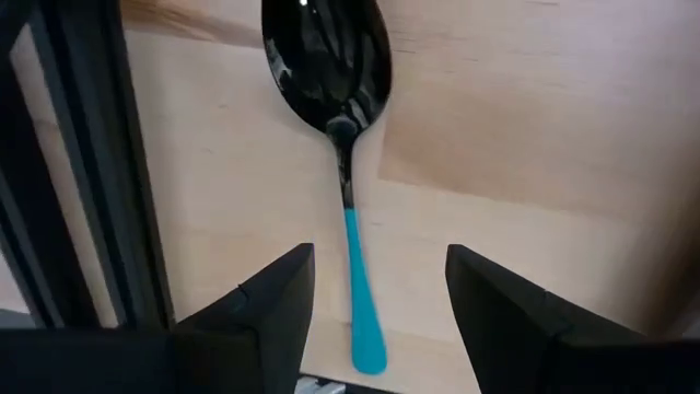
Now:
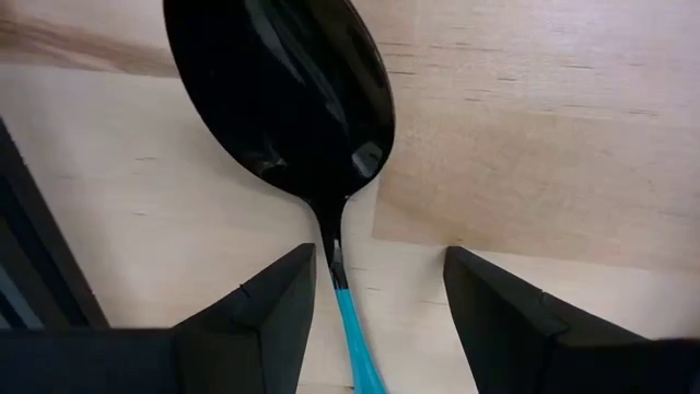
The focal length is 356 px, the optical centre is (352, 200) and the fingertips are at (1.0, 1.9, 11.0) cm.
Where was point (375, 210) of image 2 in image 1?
[380, 156]
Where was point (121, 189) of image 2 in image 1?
[199, 129]
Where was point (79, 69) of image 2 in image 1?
[192, 39]
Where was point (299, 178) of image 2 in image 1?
[323, 109]
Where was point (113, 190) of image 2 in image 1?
[192, 129]
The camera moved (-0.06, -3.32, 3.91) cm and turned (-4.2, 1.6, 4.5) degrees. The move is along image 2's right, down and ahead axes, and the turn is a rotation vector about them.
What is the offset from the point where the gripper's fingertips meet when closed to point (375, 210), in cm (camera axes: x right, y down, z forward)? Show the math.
Same point in image 1: (380, 156)
Lens distortion: small
Corrected for the turn = (380, 156) rotated by (4.2, -1.6, -4.5) degrees = (366, 128)
Parallax in y = 128 - 210 = -82 px
Pixels from centre = 128 - 200 = -72 px
Depth = (focal length × move down - pixels from centre × move ahead) / parallax = (356 × (-3.32) - (-72) × 3.91) / (-82) = (-1181.92 - (-281.52)) / (-82) = -900.4 / (-82) = 11.0 cm
Right of the camera = (x - centre x) × depth / focal length = (375 - 352) × 11.0 / 356 = 0.7 cm
Down from the camera = (y - centre y) × depth / focal length = (210 - 200) × 11.0 / 356 = 0.3 cm
From the fingertips = (right, down, depth) - fingertips = (0.7, 0.3, 11.0) - (1.0, 1.9, 11.0) = (-0.3, -1.6, 0.0) cm
Between the fingers? maybe
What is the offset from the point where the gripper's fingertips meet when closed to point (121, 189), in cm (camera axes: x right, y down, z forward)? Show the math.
Same point in image 1: (199, 129)
Lens distortion: small
Corrected for the turn = (199, 129) rotated by (4.2, -1.6, -4.5) degrees = (178, 113)
Parallax in y = 113 - 189 = -76 px
Pixels from centre = 113 - 200 = -87 px
Depth = (focal length × move down - pixels from centre × move ahead) / parallax = (356 × (-3.32) - (-87) × 3.91) / (-76) = (-1181.92 - (-340.17)) / (-76) = -841.75 / (-76) = 11.1 cm
Right of the camera = (x - centre x) × depth / focal length = (121 - 352) × 11.1 / 356 = -7.2 cm
Down from the camera = (y - centre y) × depth / focal length = (189 - 200) × 11.1 / 356 = -0.3 cm
From the fingertips = (right, down, depth) - fingertips = (-7.2, -0.3, 11.1) - (1.0, 1.9, 11.0) = (-8.2, -2.2, 0.1) cm
Between the fingers? no
